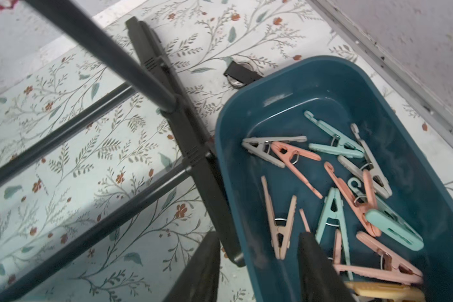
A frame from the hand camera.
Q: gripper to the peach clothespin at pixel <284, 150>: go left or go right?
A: Right
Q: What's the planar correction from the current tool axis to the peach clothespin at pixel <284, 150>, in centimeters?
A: Right 2.9 centimeters and down 5.9 centimeters
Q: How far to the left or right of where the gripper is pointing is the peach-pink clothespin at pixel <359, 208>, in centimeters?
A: Right 9.9 centimeters
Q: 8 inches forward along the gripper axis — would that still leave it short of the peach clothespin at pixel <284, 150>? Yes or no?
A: No
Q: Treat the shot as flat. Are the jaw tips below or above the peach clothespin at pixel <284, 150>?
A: Below
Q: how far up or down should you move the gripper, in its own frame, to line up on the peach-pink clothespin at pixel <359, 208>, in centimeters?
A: Down 8.1 centimeters
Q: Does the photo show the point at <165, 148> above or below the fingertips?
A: Above
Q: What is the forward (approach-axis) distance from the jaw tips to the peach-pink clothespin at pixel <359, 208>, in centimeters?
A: 9.5 centimeters
